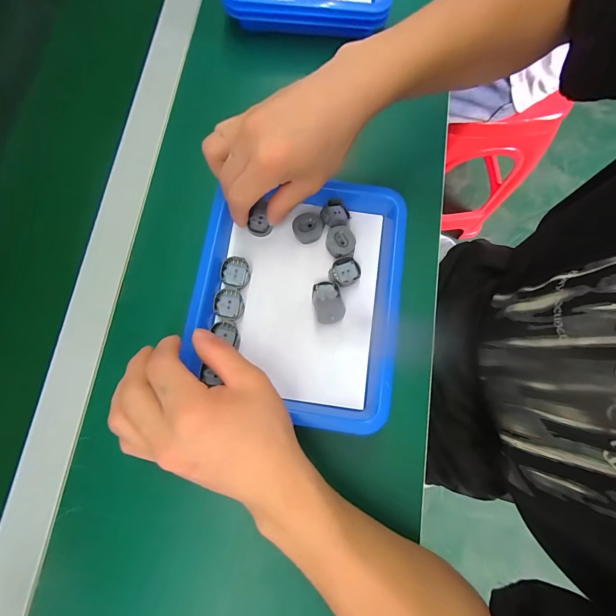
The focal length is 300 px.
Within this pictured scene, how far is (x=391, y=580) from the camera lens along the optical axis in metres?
0.190

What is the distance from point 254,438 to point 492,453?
0.288 metres

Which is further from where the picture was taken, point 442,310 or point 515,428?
point 442,310

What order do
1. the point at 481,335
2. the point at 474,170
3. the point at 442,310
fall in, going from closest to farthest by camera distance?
the point at 481,335
the point at 442,310
the point at 474,170

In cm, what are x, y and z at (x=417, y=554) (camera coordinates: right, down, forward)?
(8.1, 18.1, 22.4)

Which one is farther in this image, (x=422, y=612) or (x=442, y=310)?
(x=442, y=310)

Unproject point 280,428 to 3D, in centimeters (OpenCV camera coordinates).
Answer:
(-1.7, 7.4, 18.7)

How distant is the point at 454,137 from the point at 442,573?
78.4cm

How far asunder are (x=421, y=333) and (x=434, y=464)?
0.162 metres

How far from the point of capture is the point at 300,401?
26.2cm

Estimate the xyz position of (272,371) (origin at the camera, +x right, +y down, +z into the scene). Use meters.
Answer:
(-0.031, 0.056, 0.271)

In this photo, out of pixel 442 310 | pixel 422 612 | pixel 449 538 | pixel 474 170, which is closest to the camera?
pixel 422 612

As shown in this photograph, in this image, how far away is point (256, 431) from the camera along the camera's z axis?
0.178m

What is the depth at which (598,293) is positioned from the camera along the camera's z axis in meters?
0.209

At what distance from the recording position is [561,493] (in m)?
0.201

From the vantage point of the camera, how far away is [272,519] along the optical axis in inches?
7.19

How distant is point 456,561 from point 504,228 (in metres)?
1.135

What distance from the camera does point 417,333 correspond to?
0.349 m

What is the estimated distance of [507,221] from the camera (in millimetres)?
1143

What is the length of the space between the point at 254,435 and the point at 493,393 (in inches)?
9.34

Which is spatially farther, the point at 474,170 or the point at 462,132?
the point at 474,170

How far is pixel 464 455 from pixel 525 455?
4.84 inches

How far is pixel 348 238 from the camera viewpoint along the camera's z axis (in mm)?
281
